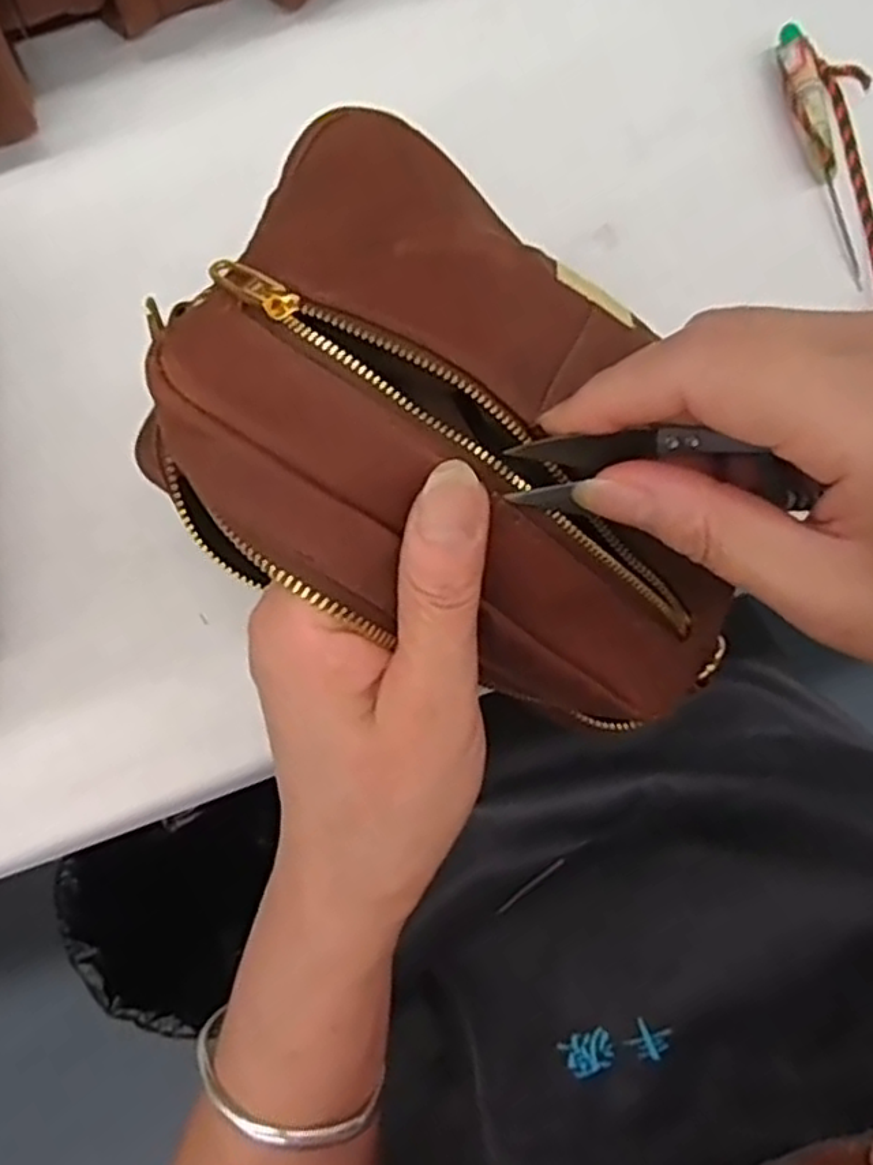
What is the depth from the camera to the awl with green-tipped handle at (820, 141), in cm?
35.3
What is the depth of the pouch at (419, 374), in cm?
24.7
